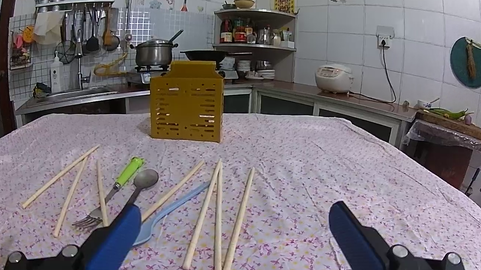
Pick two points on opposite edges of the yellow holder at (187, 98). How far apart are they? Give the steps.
Real size ~ 15.2 cm
Edge pixels: (150, 99), (223, 102)
Size in pixels = sqrt((223 - 150)**2 + (102 - 99)**2) = 73 px
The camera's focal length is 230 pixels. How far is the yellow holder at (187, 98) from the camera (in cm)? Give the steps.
Depth = focal length * real size / size in pixels = 230 * 15.2 / 73 = 47.9 cm
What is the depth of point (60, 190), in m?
0.24
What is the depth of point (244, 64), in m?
2.06
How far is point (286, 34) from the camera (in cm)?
185.9
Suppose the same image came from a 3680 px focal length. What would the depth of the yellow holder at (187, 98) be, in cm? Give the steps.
Depth = focal length * real size / size in pixels = 3680 * 15.2 / 73 = 766.2 cm
